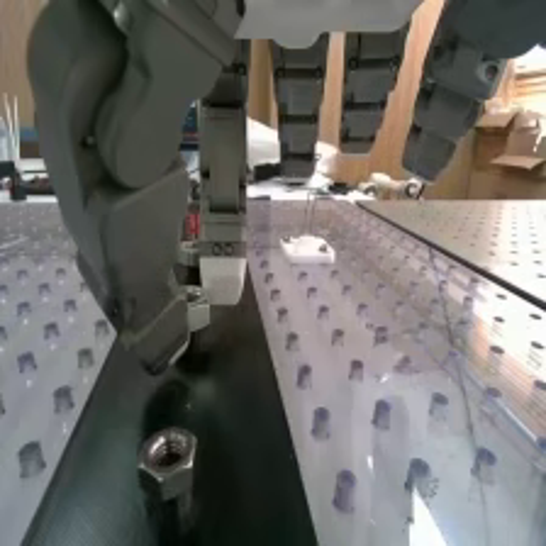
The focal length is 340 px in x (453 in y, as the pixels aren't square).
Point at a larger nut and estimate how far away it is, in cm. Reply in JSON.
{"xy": [166, 459], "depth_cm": 8.3}
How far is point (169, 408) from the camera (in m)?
0.113
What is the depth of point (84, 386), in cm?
13.9
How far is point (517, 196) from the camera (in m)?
2.596
